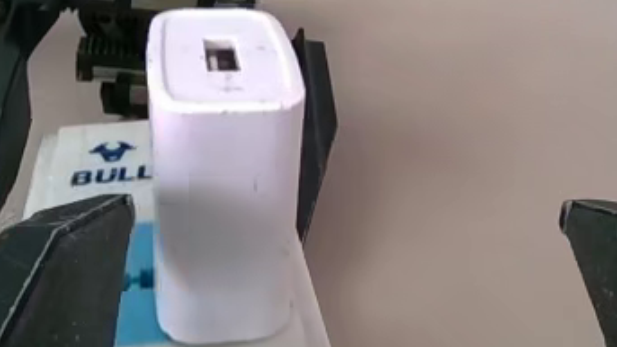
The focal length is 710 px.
Length of the white charger (longest side) (inches)? Just the number.
2.6

Tell me how far into the scene the white charger sits, measured from the camera. In inches, please. Just the number.
4.9

Width of the white charger please. In inches, please. Just the number.
1.0

